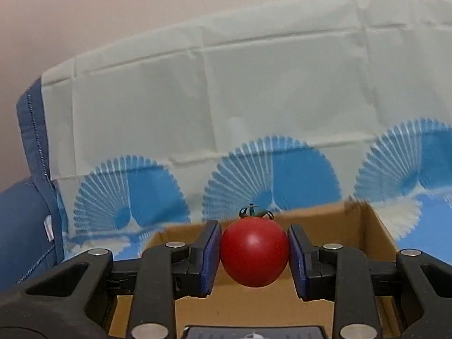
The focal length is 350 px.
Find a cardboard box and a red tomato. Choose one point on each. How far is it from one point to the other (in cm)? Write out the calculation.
Cardboard box: pixel (351, 223), depth ≈ 43.7 cm
Red tomato: pixel (254, 249), depth ≈ 13.0 cm
Offset in the image plane ≈ 14.0 cm
Depth offset = 43.7 - 13.0 = 30.7 cm
Distance = sqrt(offset in the image plane^2 + depth offset^2) = sqrt(14.0^2 + 30.7^2) = 33.7 cm
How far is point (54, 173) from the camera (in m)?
0.71
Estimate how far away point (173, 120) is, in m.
0.69
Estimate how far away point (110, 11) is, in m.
0.82
